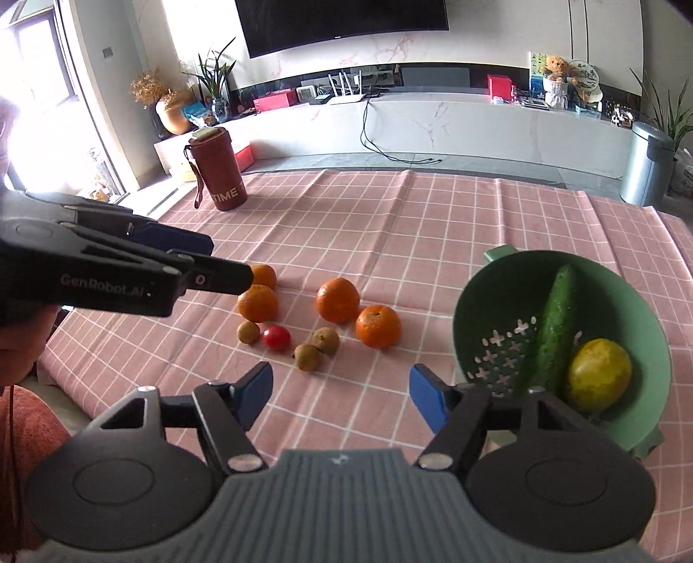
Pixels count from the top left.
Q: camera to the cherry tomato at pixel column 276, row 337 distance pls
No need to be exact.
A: It's roughly 33 centimeters from the lens.
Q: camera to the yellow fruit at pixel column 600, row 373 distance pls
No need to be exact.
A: It's roughly 19 centimeters from the lens.
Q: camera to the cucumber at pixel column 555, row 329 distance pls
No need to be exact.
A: It's roughly 23 centimeters from the lens.
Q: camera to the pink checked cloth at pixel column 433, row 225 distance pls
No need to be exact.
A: It's roughly 45 centimeters from the lens.
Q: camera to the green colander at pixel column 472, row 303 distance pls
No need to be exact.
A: It's roughly 25 centimeters from the lens.
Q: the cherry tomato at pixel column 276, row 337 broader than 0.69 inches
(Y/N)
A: Y.
